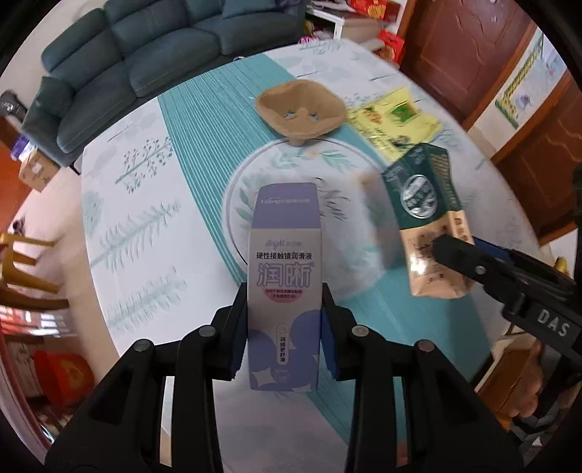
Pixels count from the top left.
As for the surface at <456, 216> and the surface at <219, 289>, the farther away is the surface at <219, 289>.
Along the camera's viewing axis, the surface at <175, 120> is 29.2 centimetres out.
Checking the surface at <378, 151> against the surface at <453, 350>, the farther from the camera turns out to be the surface at <378, 151>.
Between the surface at <378, 151> and the surface at <456, 216>, the distance is 18.6 centimetres.
In the comparison between the surface at <447, 230> and the surface at <126, 249>, the closer to the camera is the surface at <447, 230>.
The 3D distance between the surface at <126, 249> and the surface at <453, 350> comes to 42.0 centimetres.
